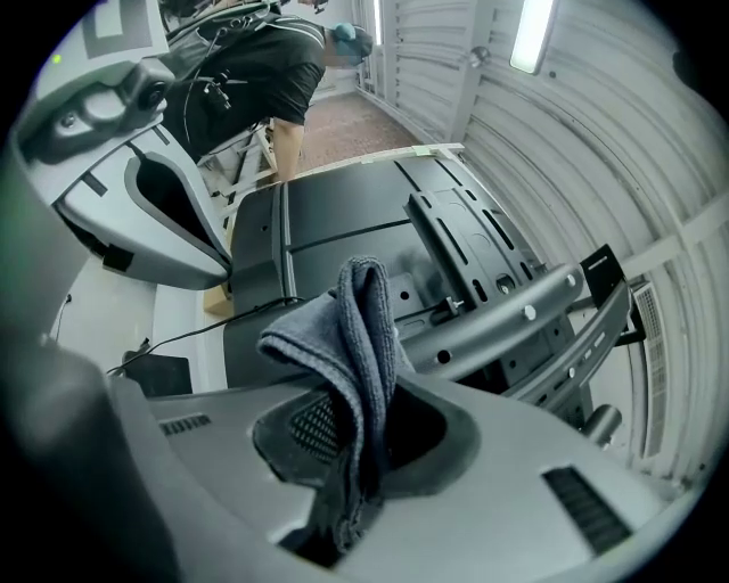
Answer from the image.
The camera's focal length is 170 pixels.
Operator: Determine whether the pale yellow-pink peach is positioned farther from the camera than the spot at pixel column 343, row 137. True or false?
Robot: I can't tell, because I don't see any pale yellow-pink peach.
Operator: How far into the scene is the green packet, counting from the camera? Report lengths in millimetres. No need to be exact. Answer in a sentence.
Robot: I'd need a view that shows the green packet, and this one doesn't.
